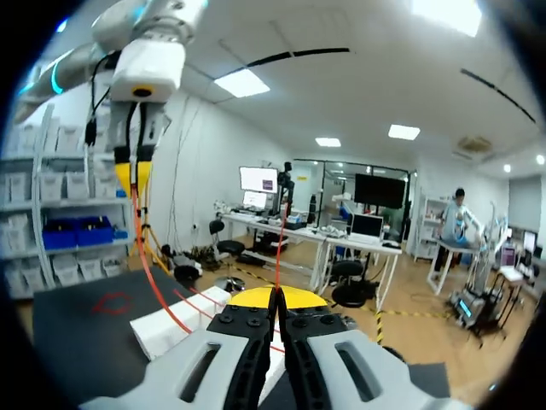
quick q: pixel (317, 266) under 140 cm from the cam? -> no
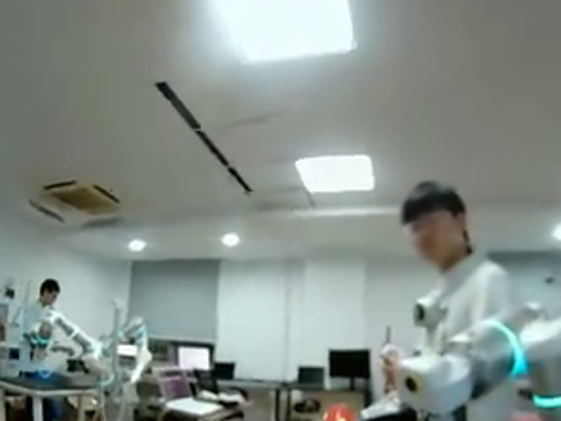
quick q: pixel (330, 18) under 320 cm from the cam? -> yes
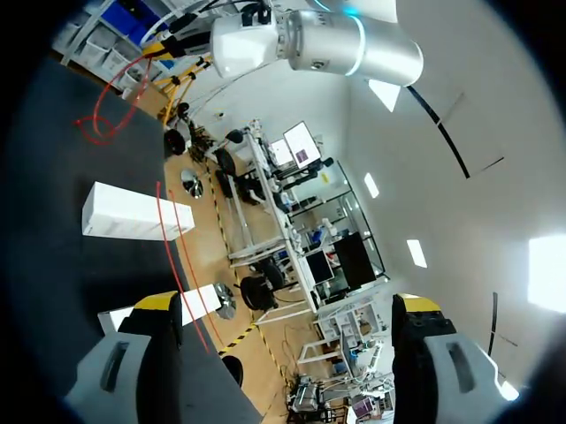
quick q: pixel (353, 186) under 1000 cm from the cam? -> yes
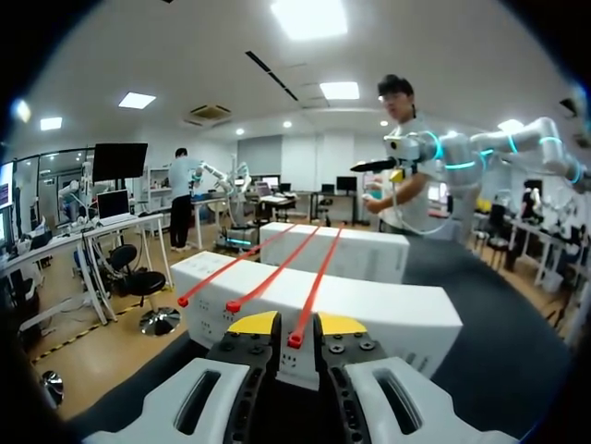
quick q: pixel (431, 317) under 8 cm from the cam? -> no
